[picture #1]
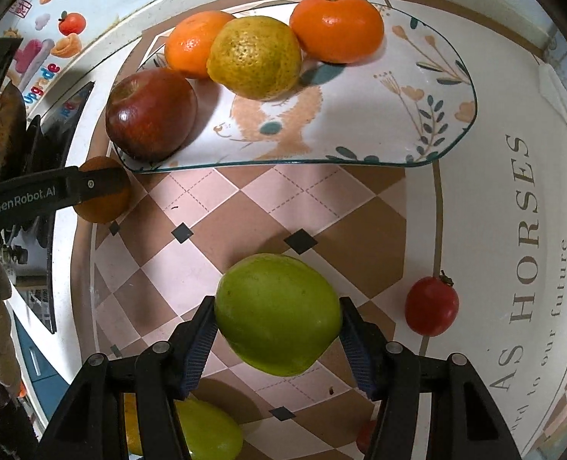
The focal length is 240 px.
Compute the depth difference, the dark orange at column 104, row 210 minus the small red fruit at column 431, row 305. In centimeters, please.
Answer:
4.3
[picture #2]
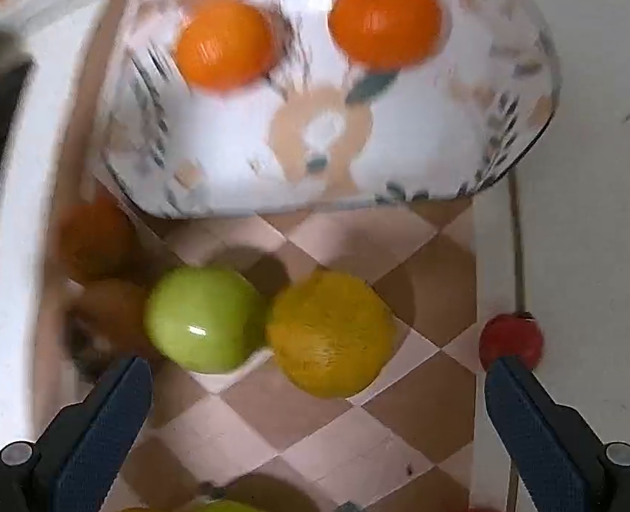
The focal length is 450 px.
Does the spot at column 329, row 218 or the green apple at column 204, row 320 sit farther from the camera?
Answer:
spot at column 329, row 218
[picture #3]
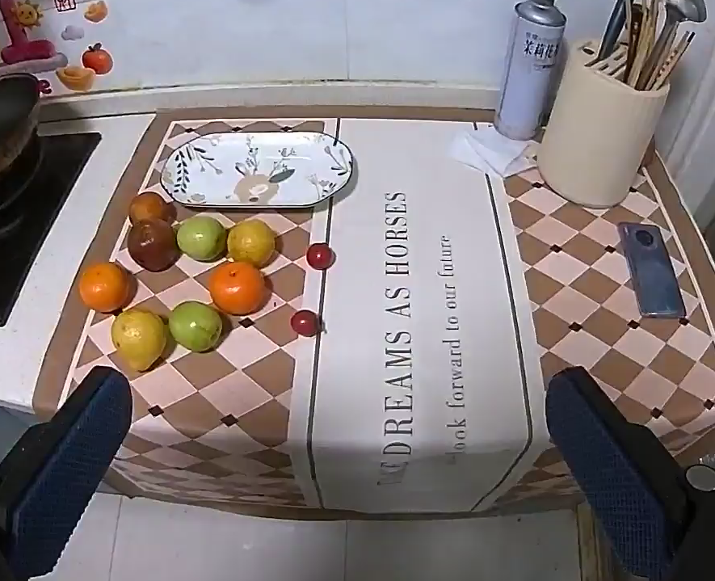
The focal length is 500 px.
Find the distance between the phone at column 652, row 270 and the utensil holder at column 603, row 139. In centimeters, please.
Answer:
18.8
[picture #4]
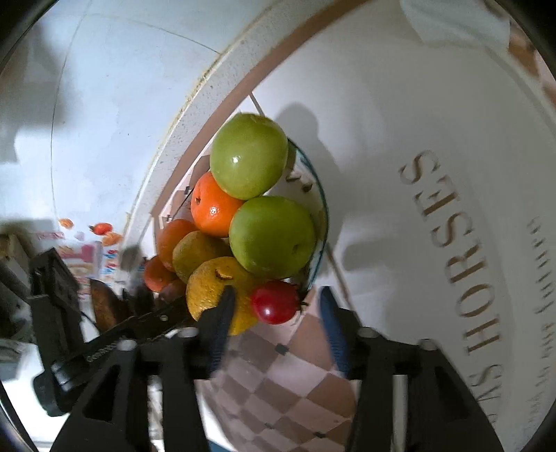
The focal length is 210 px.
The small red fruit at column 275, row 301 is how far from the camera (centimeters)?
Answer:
12.6
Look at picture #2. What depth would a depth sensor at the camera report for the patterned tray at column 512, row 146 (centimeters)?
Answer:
20.0
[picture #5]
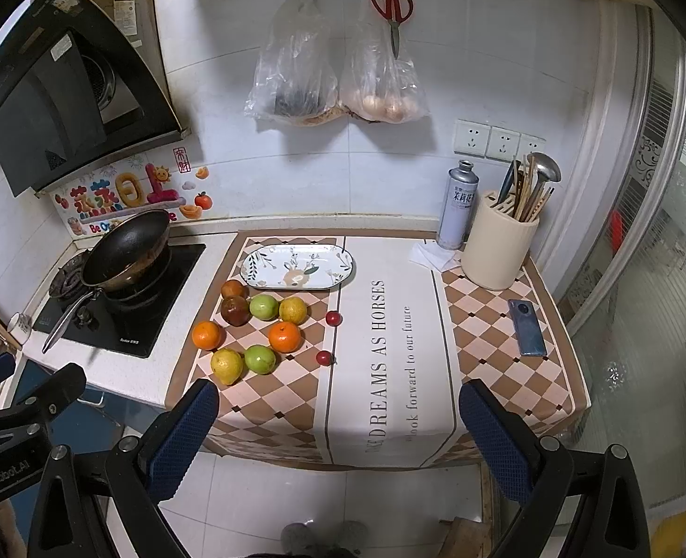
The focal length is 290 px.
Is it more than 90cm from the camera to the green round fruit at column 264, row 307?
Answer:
No
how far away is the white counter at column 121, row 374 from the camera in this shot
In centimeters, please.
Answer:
49.9
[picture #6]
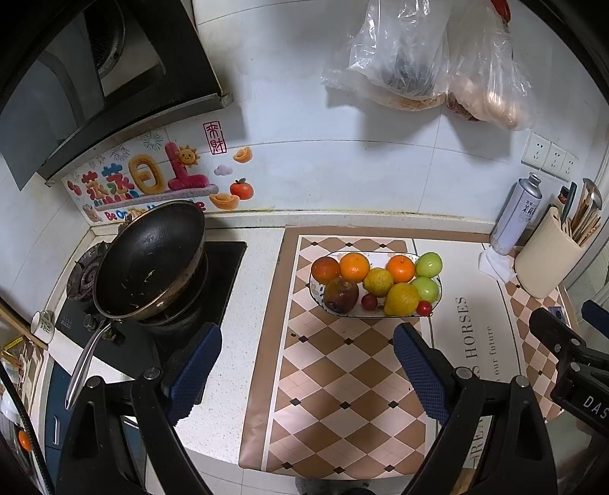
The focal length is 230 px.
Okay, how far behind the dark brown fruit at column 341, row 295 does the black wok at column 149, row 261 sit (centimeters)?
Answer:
8.4
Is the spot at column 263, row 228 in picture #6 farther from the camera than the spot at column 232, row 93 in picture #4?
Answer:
Yes
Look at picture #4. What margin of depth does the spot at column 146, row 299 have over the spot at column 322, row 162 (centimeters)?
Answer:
28.4
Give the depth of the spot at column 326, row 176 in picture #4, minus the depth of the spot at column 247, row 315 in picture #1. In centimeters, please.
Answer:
8.0
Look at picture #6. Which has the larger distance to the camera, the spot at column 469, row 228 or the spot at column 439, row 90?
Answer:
spot at column 469, row 228
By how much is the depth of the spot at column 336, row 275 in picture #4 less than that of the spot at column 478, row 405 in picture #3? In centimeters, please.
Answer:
34.6
